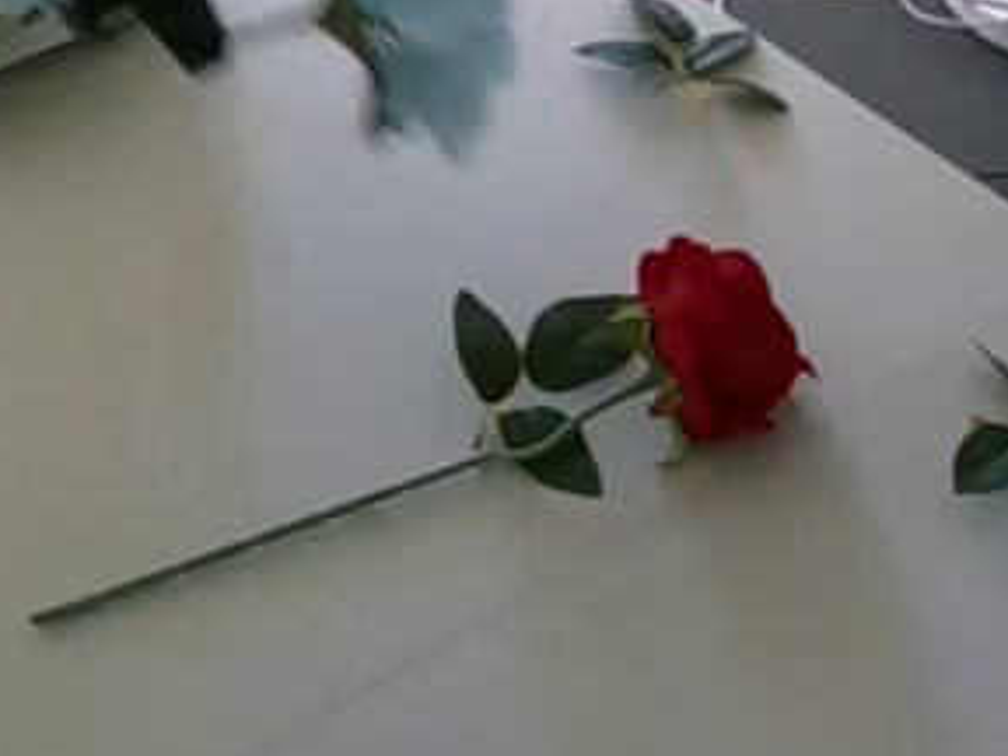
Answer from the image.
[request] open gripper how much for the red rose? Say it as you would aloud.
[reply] Five centimetres
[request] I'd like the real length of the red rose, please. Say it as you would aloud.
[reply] Nine centimetres
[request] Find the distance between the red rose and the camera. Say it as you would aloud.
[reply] Fifty-seven centimetres
